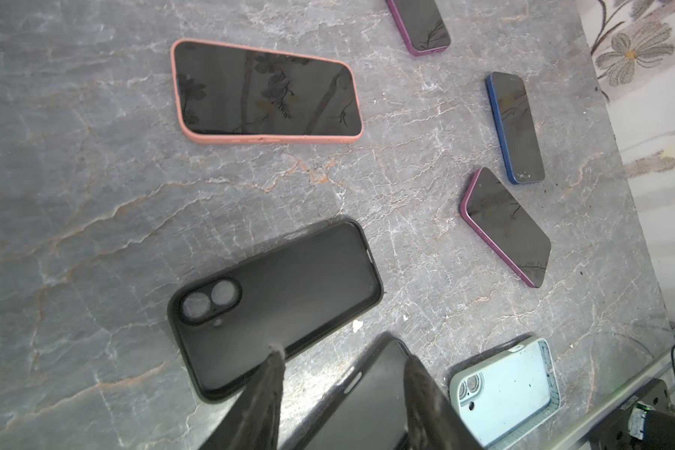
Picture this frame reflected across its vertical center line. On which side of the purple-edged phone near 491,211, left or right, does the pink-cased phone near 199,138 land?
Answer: right
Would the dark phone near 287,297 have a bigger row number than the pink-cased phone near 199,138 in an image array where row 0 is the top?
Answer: yes
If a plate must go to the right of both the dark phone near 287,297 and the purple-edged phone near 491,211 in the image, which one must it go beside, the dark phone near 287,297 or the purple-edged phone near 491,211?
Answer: the purple-edged phone
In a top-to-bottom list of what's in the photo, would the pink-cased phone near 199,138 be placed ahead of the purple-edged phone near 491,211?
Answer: yes
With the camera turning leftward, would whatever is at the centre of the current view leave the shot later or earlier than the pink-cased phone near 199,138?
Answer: earlier
